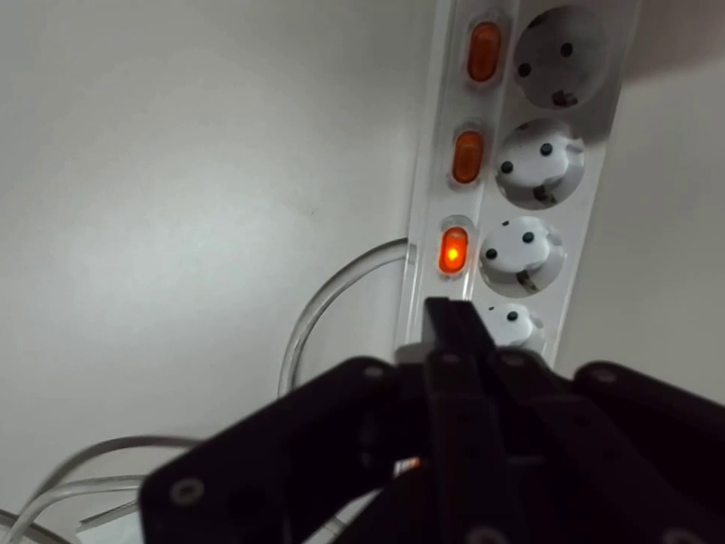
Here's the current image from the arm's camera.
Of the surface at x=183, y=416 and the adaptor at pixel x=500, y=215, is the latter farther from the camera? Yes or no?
no
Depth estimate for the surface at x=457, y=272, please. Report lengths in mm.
Approximately 257 millimeters.
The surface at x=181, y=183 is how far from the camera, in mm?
Approximately 281 millimeters.
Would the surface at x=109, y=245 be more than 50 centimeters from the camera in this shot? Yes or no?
no
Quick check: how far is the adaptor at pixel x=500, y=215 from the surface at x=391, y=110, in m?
Straight line: 0.08 meters.
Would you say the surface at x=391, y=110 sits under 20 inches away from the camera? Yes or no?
yes
